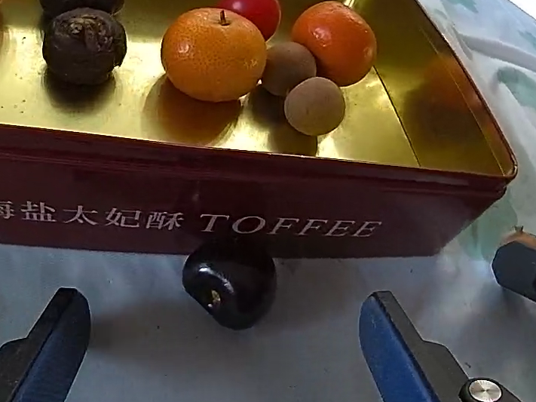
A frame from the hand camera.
| nearer the camera, the red tomato at pixel column 252, row 4 or the dark round fruit at pixel column 231, row 289 | the dark round fruit |
| the dark round fruit at pixel column 231, row 289 span across | 27 millimeters |
| the red tin at pixel column 102, row 210 distance from lens | 118 millimeters |
